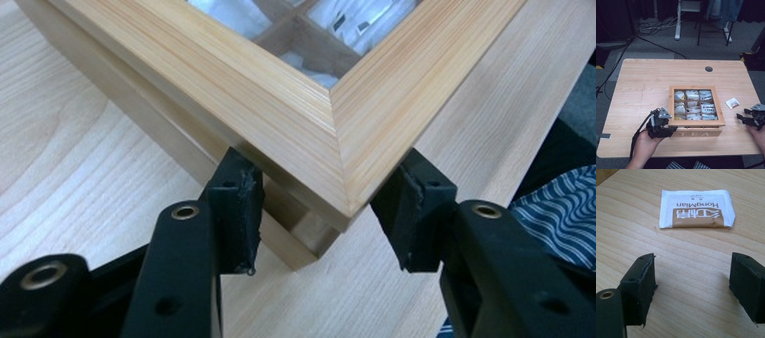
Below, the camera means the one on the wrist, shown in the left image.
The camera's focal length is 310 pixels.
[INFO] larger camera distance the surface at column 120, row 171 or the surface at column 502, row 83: the surface at column 502, row 83
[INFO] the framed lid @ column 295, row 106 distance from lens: 8cm
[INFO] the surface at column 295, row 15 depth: 14cm
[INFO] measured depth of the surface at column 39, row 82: 20cm
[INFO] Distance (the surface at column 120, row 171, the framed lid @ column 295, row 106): 14cm
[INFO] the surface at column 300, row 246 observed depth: 10cm
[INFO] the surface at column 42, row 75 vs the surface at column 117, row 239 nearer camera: the surface at column 117, row 239
